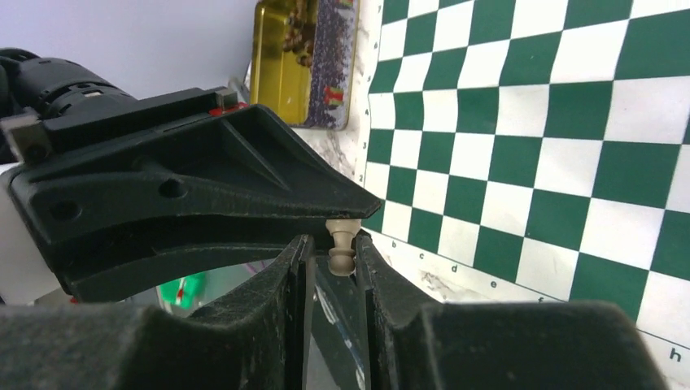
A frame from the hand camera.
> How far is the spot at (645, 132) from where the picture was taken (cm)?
20.6 cm.
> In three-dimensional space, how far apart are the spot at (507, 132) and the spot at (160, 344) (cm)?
28.3 cm.
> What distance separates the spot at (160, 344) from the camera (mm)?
36 mm.
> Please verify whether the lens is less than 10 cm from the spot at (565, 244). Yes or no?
No.
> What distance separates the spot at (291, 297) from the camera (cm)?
9.3 cm.
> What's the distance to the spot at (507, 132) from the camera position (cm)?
27.1 cm.
